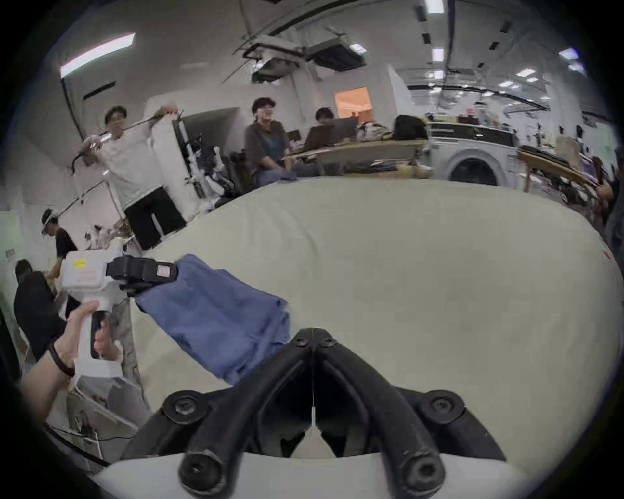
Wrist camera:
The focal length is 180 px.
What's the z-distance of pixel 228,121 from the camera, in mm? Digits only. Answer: 4007
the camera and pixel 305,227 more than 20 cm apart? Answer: Yes
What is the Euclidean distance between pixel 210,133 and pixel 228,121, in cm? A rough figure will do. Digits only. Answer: 93
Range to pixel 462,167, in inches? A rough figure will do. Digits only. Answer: 32
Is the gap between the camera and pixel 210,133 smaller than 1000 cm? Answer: Yes
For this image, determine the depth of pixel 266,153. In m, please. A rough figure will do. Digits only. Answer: 1.48
